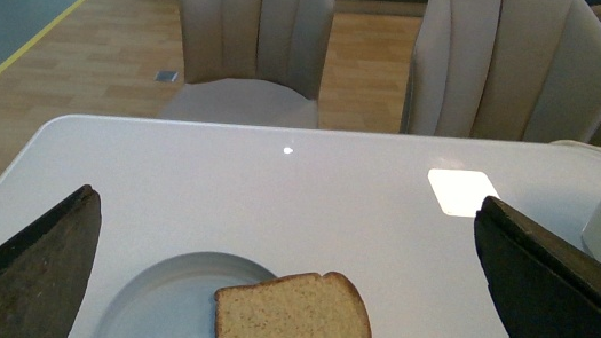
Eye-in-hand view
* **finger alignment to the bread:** Right: 3.6 centimeters, down: 31.1 centimeters.
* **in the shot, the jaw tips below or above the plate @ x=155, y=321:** Above.
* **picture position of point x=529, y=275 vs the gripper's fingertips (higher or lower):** Lower.
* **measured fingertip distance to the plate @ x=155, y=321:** 41.5 centimeters.
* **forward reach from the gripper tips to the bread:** 18.2 centimeters.
